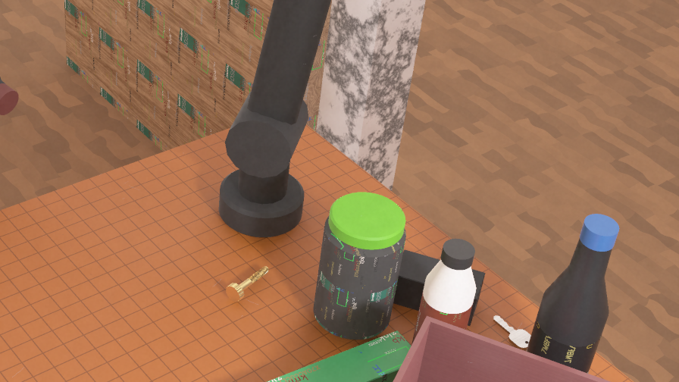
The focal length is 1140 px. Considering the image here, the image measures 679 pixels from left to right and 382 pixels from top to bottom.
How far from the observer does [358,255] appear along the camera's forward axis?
107.6cm

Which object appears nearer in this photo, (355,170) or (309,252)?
(309,252)

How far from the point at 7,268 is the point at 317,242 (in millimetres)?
332

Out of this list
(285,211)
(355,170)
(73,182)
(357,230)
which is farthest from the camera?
(73,182)

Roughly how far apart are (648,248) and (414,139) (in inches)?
24.13

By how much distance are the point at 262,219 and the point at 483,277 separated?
24.7 cm

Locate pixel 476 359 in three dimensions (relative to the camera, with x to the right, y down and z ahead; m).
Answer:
(0.122, 0.150, 1.013)

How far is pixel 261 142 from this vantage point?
1.189 m

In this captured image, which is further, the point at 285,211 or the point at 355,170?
the point at 355,170

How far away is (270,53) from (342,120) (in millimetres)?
975

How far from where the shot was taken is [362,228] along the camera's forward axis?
1078 millimetres

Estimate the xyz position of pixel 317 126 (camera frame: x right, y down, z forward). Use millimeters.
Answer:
(-41, -123, 2183)

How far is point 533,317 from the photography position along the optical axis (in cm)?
120.8

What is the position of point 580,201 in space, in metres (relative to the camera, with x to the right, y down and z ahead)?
(0.562, 0.026, 2.645)

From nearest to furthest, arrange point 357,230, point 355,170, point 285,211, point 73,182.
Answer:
point 357,230 < point 285,211 < point 355,170 < point 73,182

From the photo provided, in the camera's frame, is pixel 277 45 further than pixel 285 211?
No

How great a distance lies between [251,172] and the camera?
3.984ft

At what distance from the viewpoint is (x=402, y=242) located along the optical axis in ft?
3.601

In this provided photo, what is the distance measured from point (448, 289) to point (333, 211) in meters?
0.134

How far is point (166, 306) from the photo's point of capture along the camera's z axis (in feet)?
3.800

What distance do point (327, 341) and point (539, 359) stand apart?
0.244 meters

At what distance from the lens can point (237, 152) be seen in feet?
3.947

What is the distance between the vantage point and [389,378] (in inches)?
42.28
